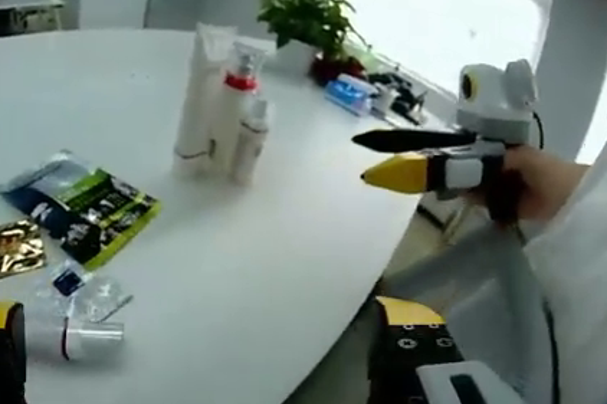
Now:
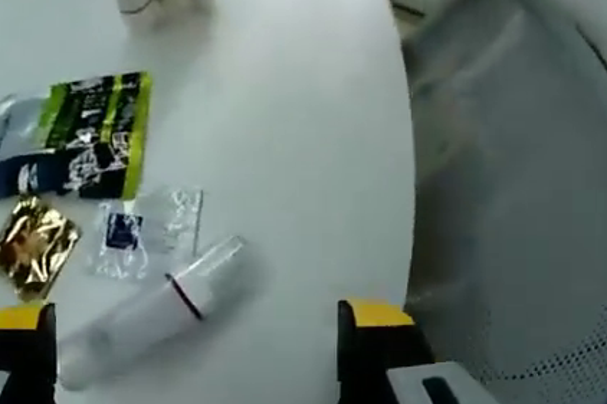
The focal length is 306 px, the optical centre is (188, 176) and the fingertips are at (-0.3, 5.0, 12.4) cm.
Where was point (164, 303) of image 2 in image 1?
[53, 335]
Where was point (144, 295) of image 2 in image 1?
[46, 319]
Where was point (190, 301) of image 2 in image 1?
[65, 343]
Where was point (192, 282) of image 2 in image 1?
[73, 335]
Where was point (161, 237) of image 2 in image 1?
[85, 303]
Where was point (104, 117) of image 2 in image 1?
[112, 212]
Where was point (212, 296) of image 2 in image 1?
[80, 350]
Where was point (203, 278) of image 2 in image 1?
[81, 337]
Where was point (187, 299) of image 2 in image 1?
[64, 341]
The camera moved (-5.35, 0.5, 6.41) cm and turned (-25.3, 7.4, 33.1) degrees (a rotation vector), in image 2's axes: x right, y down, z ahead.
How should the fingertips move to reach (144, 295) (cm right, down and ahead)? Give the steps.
Same point in image 1: (46, 319)
Lens distortion: large, but it has little effect on this depth
Without the rotation = (46, 319) rotated by (25.3, -7.4, -33.1) degrees = (79, 242)
Disparity in x = 79 - 144 = -65 px
Pixels from centre = 79 - 188 = -109 px
Depth = (focal length * move right - pixels from centre * move ahead) / disparity = (306 * (-5.35) - (-109) * 6.41) / (-65) = (-1637.1 - (-698.69)) / (-65) = -938.41 / (-65) = 14.4 cm
Right of the camera: about -2.2 cm
Down from the camera: about 6.0 cm
From the fingertips = (right, down, depth) - fingertips = (-2.2, 6.0, 14.4) - (-0.3, 5.0, 12.4) = (-1.9, 1.0, 2.0) cm
If I closed now, would that point be between the fingertips? no
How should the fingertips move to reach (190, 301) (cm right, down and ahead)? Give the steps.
Same point in image 1: (65, 343)
Lens distortion: large, but it has little effect on this depth
Without the rotation = (65, 343) rotated by (25.3, -7.4, -33.1) degrees = (107, 247)
Disparity in x = 107 - 190 = -83 px
Pixels from centre = 107 - 188 = -81 px
Depth = (focal length * move right - pixels from centre * move ahead) / disparity = (306 * (-5.35) - (-81) * 6.41) / (-83) = (-1637.1 - (-519.21)) / (-83) = -1117.89 / (-83) = 13.5 cm
Right of the camera: about 0.1 cm
Down from the camera: about 5.9 cm
From the fingertips = (right, down, depth) - fingertips = (0.1, 5.9, 13.5) - (-0.3, 5.0, 12.4) = (0.4, 0.9, 1.1) cm
If I closed now, would that point be between the fingertips? maybe
